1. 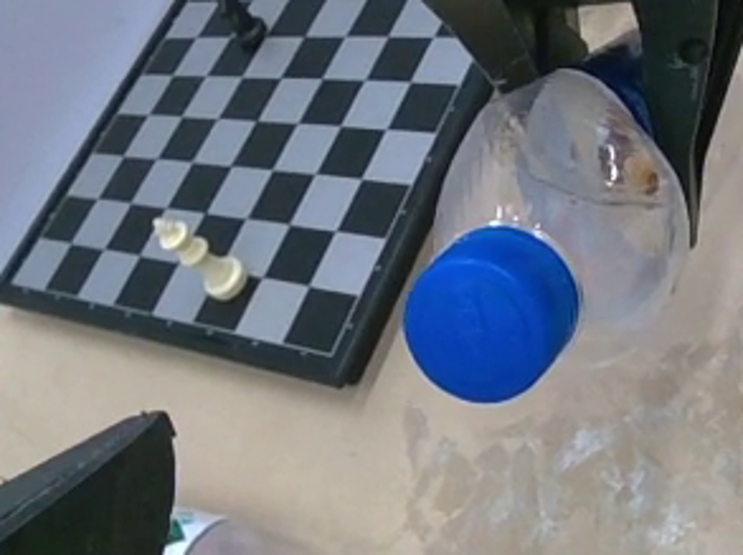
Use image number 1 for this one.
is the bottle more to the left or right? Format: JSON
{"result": "right"}
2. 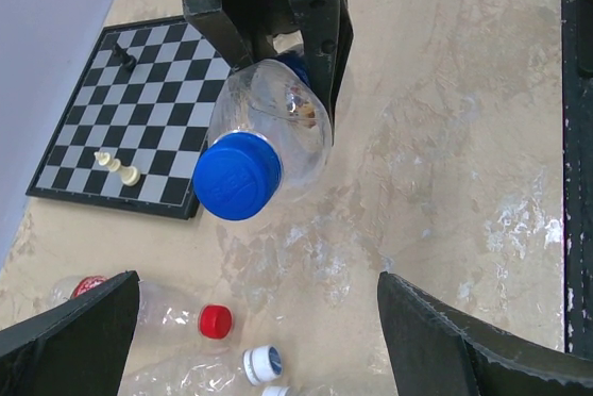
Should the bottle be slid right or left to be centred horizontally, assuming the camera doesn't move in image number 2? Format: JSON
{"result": "right"}
